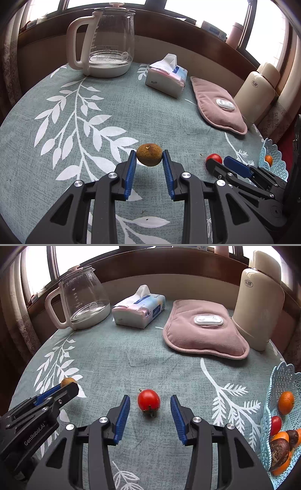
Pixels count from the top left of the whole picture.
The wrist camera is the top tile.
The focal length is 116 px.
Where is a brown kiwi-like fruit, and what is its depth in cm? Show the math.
Position in the image: (149, 154)
Edge pixels: (136, 155), (162, 155)
Size in the image = 162 - 136 = 26 px
Real size ~ 2.7 cm
Distance = focal length * real size / size in the image = 116 * 2.7 / 26 = 12.0 cm
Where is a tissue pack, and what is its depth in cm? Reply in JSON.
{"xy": [166, 77], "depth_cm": 25.0}
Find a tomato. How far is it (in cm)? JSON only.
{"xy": [214, 157], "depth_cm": 15.2}
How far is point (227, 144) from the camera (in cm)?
20.8
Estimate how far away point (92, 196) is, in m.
0.063
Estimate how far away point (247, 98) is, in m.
0.266
